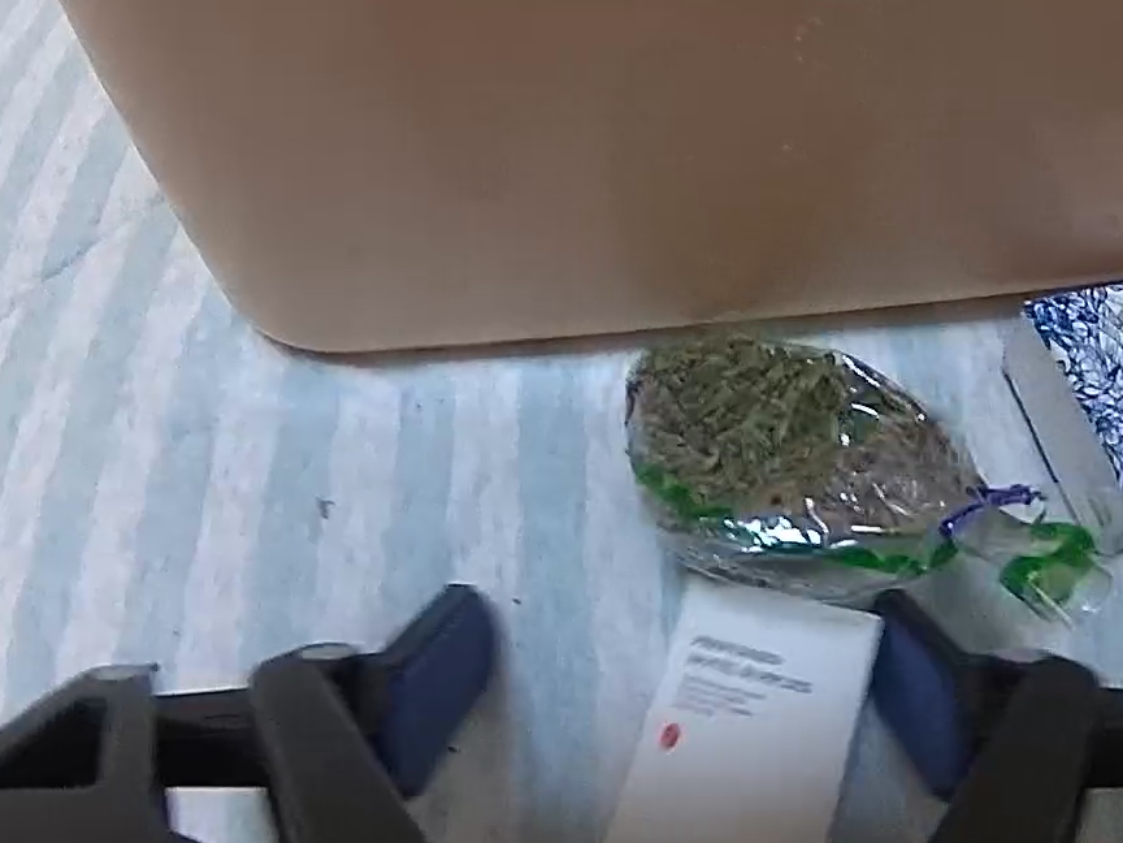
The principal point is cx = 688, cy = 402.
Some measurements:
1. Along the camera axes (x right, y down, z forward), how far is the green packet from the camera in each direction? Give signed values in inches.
[0.7, 0.5, 5.5]
